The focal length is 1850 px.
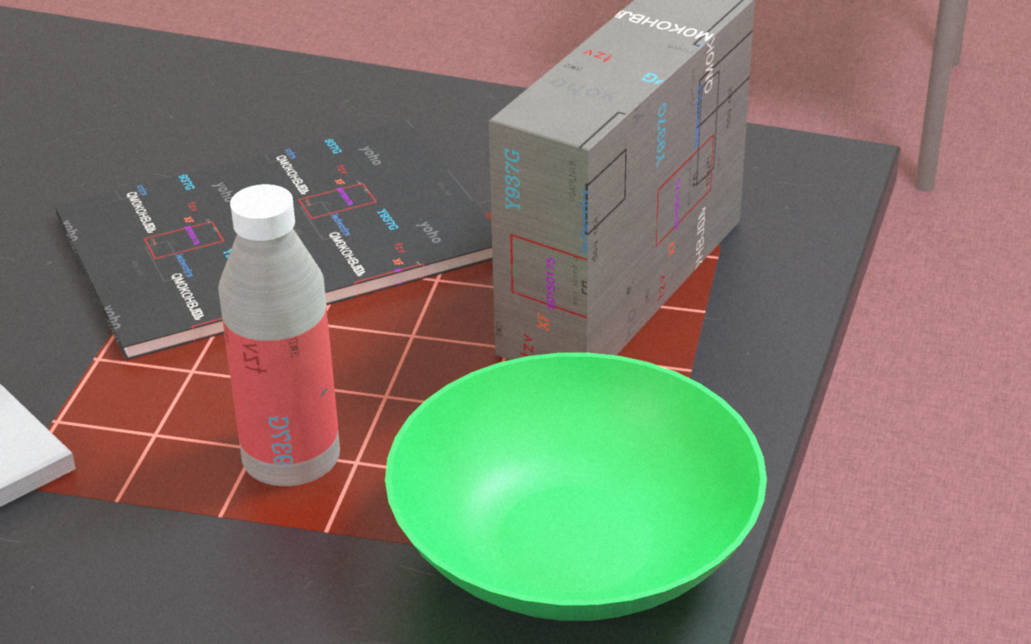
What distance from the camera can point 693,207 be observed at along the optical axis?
3.583 ft

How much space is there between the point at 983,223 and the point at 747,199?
4.797 feet

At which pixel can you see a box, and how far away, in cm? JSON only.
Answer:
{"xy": [618, 175], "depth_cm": 98.5}

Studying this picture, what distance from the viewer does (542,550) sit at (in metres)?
0.927

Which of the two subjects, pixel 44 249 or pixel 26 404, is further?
pixel 44 249

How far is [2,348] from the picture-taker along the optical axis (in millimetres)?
1075

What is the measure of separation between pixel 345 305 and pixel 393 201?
0.331 ft

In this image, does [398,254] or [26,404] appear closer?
[26,404]

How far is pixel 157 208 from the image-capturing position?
3.849 feet

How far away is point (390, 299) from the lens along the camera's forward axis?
110.8cm

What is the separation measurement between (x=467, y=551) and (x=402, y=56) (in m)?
2.132

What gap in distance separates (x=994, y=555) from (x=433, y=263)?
3.681 feet

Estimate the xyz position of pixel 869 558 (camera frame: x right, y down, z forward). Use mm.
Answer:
(390, 261, 2037)

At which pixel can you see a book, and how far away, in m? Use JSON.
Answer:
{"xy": [344, 216], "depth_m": 1.163}

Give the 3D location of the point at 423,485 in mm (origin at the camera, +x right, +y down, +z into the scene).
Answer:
(-47, 83, 931)

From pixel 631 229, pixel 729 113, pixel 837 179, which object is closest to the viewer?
pixel 631 229

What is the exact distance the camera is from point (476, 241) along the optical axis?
3.732 ft

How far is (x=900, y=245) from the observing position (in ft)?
8.283

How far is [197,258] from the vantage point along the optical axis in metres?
1.128
